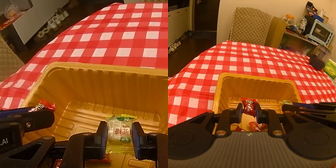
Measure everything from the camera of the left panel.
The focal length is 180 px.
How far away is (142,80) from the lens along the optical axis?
220 mm

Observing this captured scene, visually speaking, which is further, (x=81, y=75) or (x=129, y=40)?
(x=129, y=40)

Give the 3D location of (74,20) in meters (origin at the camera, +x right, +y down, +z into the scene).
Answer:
(-0.147, -0.868, 2.347)

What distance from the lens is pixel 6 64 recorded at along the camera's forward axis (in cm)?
90.7

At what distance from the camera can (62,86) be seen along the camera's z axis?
0.297m

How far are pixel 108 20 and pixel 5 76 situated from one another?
0.674 metres

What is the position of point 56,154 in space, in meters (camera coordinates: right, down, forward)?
(-0.016, 0.037, 0.090)

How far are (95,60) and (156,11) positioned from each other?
0.239 metres

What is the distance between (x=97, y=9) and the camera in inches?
93.89

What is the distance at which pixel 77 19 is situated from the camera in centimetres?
234.5

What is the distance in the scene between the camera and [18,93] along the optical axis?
376 mm

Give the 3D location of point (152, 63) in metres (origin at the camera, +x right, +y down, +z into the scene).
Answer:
(0.126, -0.039, 0.312)

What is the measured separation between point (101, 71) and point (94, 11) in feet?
7.772

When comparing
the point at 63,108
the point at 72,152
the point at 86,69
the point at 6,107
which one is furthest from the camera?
the point at 6,107

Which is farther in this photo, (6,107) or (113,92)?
(6,107)

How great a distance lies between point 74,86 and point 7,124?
17.7 centimetres

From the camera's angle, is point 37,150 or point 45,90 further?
point 45,90

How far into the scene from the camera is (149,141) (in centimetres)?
9.3

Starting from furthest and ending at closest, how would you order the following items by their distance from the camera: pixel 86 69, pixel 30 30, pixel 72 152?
pixel 30 30 → pixel 86 69 → pixel 72 152

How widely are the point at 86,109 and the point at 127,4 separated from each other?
1.284 ft

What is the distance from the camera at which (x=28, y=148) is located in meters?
0.085

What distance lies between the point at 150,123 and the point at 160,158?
0.182 metres

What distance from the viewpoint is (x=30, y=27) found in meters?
2.116
